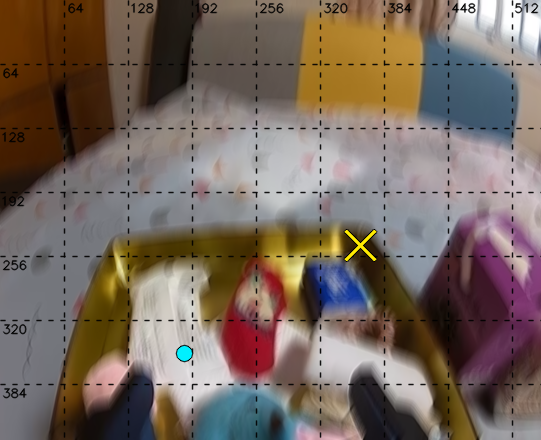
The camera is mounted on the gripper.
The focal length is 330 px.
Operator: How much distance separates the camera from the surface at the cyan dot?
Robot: 22.9 cm
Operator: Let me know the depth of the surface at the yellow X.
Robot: 35.4 cm
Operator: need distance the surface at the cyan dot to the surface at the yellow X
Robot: 22.1 cm
